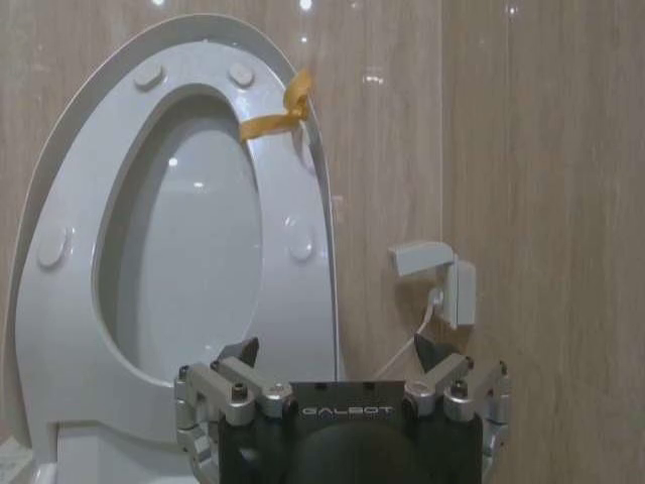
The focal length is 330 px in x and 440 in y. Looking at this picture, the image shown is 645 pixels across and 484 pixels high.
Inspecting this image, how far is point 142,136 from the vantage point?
0.443 meters

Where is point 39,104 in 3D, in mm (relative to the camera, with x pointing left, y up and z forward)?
(617, 220, 694)

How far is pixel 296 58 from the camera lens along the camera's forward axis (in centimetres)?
73.2

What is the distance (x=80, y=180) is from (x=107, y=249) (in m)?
0.073

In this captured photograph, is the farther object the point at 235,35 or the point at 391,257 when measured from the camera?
the point at 391,257

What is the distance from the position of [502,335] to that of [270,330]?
369 millimetres

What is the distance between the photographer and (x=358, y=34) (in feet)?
2.429

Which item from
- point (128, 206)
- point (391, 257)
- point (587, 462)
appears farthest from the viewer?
point (391, 257)

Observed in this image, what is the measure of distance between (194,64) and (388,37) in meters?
0.460

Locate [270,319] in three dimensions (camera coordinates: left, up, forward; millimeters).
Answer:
(65, -67, 379)

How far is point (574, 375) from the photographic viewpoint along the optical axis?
36.7 centimetres

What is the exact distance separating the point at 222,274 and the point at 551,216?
439mm

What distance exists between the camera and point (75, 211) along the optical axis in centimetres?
39.5

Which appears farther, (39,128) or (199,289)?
(39,128)

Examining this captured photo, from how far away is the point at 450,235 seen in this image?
0.692 meters

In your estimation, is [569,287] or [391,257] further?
[391,257]

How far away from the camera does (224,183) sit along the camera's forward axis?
47.0 centimetres

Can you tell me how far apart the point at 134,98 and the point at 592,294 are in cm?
59.5

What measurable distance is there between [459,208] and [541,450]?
1.185 feet

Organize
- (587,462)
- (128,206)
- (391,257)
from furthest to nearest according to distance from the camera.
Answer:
1. (391,257)
2. (128,206)
3. (587,462)

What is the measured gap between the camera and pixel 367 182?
0.716 metres

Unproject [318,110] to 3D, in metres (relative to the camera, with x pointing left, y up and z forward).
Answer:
(0.017, 0.220, 0.726)

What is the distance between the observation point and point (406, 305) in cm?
70.0
